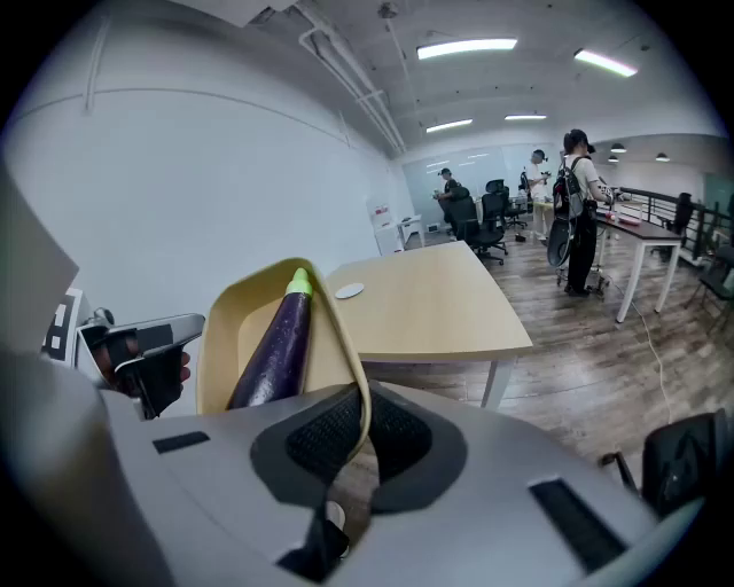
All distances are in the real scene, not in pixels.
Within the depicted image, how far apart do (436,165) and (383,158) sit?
160.8cm

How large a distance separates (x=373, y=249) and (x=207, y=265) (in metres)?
1.853

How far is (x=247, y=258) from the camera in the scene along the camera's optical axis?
0.719 m

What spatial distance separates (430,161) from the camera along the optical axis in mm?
3962

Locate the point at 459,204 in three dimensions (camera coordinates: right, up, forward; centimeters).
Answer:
(125.8, 122.8, 204.5)

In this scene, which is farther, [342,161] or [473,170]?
[473,170]

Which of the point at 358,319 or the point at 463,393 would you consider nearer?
the point at 358,319

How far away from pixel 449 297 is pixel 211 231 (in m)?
0.969

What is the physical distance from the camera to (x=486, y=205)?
6.414ft

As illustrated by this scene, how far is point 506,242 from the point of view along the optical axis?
2.677 m

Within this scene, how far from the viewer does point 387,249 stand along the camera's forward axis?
2.358m

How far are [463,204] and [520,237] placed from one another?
5.153 ft

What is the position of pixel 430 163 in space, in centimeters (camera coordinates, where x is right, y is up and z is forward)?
(177.1, 366.0, 399.1)

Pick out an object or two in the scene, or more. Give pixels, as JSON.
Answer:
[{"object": "eggplant", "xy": [272, 351]}]

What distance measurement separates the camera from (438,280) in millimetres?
676

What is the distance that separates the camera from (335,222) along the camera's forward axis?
4.763 ft

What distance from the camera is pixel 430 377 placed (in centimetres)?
103.5

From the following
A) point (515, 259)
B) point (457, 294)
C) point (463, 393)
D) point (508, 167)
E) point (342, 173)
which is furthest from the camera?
point (508, 167)
